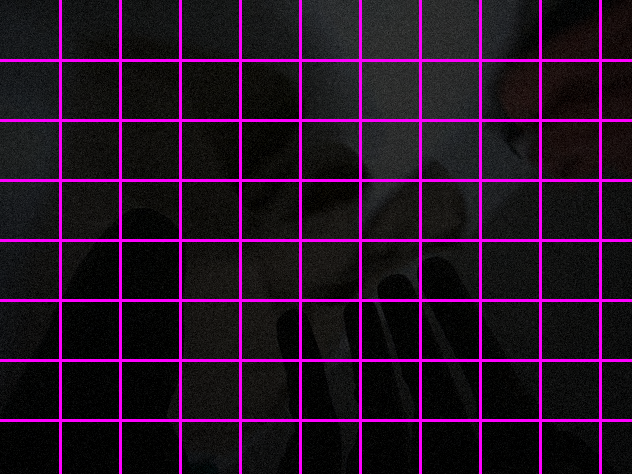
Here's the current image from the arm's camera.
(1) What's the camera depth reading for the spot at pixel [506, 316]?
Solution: 65 cm
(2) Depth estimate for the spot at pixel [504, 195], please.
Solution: 64 cm
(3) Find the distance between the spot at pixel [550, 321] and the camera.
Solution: 61 cm
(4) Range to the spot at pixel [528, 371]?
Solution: 62 cm
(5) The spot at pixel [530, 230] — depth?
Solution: 64 cm
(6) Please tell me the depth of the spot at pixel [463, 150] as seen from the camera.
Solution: 51 cm
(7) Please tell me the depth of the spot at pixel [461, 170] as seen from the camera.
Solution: 53 cm
